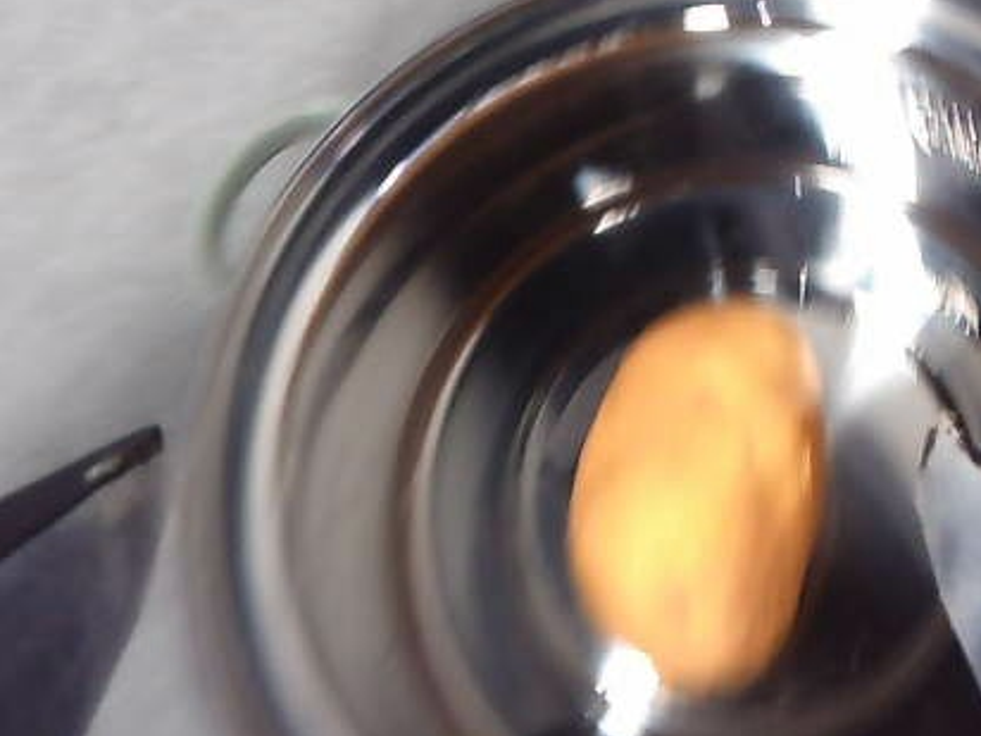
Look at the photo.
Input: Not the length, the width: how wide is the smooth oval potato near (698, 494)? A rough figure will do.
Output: 60 mm.
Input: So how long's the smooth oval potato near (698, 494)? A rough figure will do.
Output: 94 mm.
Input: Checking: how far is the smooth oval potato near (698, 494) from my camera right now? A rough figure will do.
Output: 248 mm.
